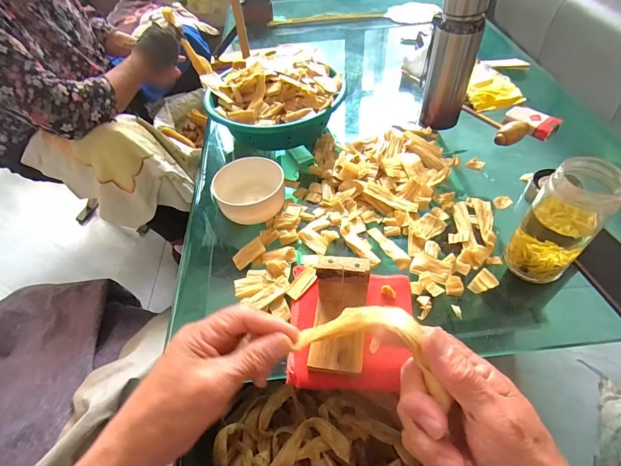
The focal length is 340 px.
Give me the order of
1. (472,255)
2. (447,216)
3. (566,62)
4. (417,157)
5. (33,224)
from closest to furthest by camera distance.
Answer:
(472,255)
(447,216)
(417,157)
(566,62)
(33,224)

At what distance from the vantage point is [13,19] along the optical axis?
2.064ft

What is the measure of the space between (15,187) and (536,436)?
172.5cm

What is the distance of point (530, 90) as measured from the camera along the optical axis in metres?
0.76

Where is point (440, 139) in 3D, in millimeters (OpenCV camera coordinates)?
(401, -288, 1053)

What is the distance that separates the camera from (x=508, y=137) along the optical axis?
0.59m

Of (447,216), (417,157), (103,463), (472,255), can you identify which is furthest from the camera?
(417,157)

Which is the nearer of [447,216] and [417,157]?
[447,216]

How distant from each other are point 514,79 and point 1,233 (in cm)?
166.1

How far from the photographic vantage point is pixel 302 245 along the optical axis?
1.692ft

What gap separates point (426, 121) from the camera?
663mm

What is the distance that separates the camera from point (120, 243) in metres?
1.12

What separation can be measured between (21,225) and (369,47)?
4.403 feet

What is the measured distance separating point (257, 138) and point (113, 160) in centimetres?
31.9

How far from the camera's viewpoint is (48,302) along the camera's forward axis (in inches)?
31.20

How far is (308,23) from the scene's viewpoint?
1.04 metres

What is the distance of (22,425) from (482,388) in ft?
2.27

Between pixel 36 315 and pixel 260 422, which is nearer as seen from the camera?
pixel 260 422

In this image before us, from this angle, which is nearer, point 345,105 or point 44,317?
point 44,317

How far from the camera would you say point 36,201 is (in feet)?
3.95

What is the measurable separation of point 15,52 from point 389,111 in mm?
927

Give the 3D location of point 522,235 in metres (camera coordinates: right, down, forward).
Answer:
(0.263, 0.003, 0.425)

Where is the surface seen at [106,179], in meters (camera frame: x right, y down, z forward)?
(-0.428, -0.112, 0.716)
